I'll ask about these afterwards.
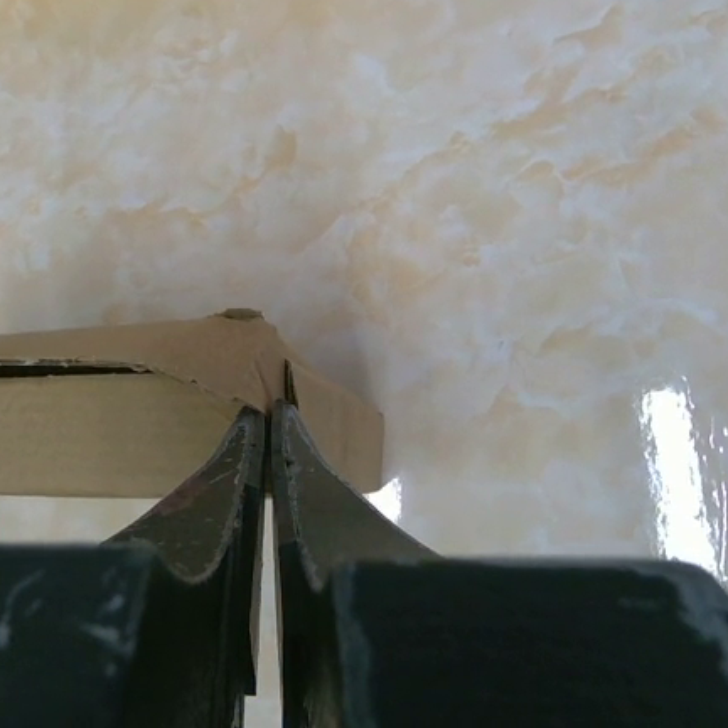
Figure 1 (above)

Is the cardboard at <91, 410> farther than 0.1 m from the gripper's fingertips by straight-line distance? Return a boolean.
false
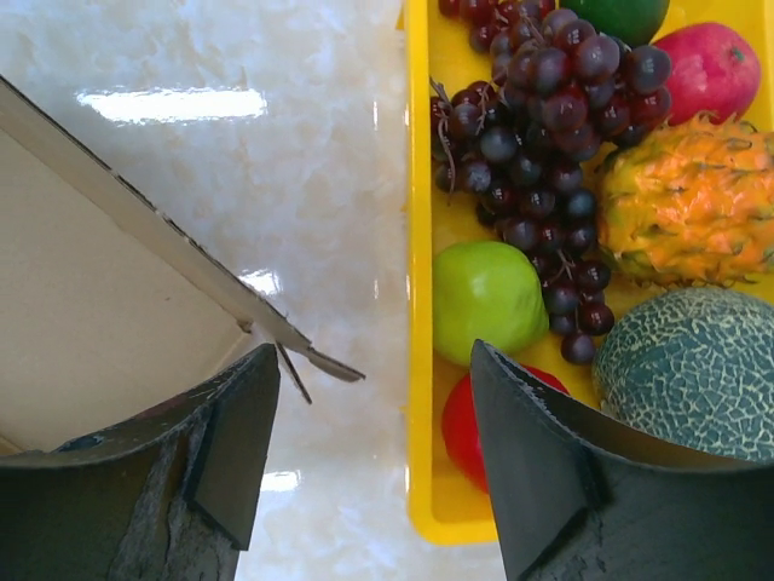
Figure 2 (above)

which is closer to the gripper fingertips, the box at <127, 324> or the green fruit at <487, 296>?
the green fruit
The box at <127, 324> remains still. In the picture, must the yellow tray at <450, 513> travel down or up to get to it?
up
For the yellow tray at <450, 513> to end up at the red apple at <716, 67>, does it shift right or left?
right
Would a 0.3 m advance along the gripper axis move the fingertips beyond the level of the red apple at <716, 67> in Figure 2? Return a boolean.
true
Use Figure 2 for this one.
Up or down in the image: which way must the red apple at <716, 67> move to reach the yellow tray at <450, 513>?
down
